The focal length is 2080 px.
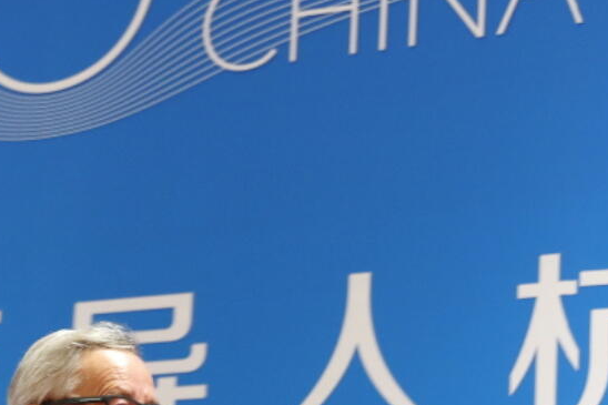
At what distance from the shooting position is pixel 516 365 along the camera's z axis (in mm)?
3700

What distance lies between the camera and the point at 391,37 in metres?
4.02

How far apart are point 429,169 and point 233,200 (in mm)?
409

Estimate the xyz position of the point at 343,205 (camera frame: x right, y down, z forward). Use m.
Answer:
(0.07, 0.01, 3.96)

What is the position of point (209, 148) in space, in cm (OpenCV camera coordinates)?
(-19, -11, 413)

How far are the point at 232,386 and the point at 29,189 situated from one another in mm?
660

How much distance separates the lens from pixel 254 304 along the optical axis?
13.1 feet

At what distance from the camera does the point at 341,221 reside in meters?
3.95

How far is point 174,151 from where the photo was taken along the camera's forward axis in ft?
13.7

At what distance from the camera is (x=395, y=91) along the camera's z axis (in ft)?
13.0

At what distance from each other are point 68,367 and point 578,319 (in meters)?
1.06

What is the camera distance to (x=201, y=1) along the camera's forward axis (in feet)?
13.9

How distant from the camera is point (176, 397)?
399 cm

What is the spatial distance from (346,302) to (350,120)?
0.36 m

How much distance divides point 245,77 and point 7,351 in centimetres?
73

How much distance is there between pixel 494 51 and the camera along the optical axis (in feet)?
12.8

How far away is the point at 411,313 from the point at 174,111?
0.70 m

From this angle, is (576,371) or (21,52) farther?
(21,52)

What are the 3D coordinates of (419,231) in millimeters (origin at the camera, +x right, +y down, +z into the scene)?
(216, 54, 3882)
